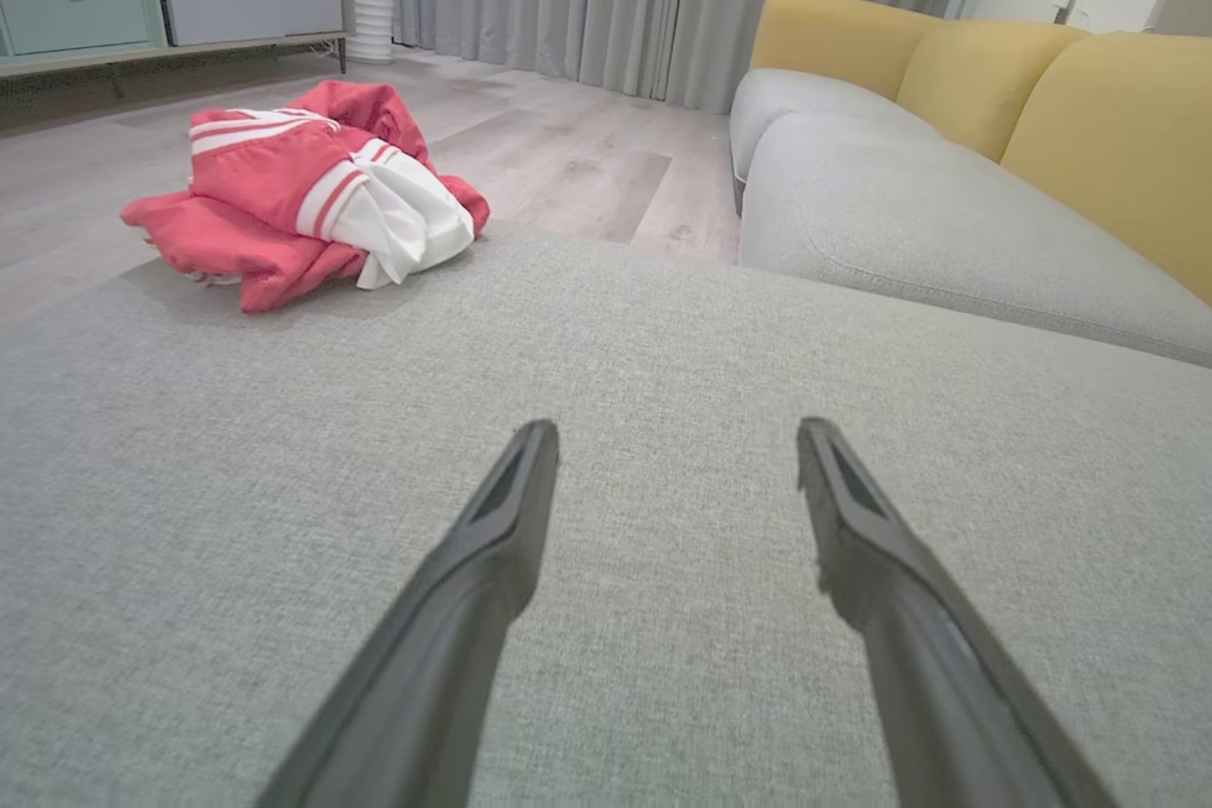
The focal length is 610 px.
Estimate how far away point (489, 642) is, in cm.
7.4
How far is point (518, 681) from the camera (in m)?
0.166
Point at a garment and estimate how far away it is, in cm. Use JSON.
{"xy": [319, 199], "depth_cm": 29.1}
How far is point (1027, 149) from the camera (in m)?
1.413
